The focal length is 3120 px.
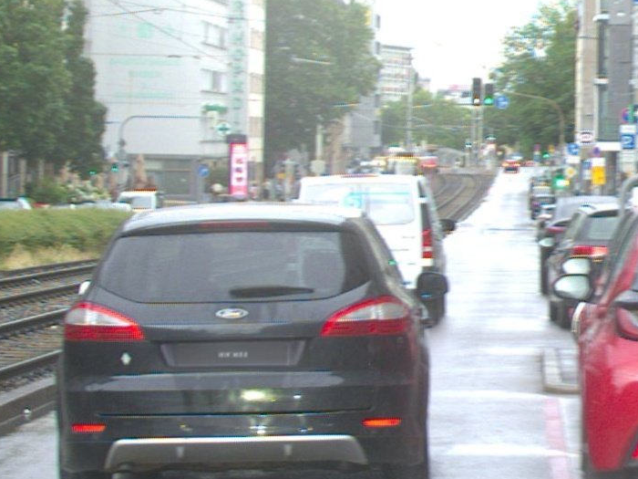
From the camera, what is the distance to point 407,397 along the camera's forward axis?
1420 centimetres

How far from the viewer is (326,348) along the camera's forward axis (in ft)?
46.2

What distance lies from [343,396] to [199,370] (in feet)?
2.14

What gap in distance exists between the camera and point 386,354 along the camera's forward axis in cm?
1418

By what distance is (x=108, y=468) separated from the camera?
14177 mm

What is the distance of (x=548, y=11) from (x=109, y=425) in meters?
15.7

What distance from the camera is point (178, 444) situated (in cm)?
1407

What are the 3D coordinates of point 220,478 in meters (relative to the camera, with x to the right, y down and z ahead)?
(-0.44, 1.07, 14.09)

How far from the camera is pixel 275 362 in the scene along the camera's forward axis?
14.0 m

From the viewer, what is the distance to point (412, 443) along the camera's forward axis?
1414cm

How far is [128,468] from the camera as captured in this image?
46.4ft

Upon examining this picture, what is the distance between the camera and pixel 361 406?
1404 centimetres

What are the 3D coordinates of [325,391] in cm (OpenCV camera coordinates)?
(3, 68, 1407)

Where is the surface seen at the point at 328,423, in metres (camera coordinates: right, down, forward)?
(0.04, 0.82, 14.05)
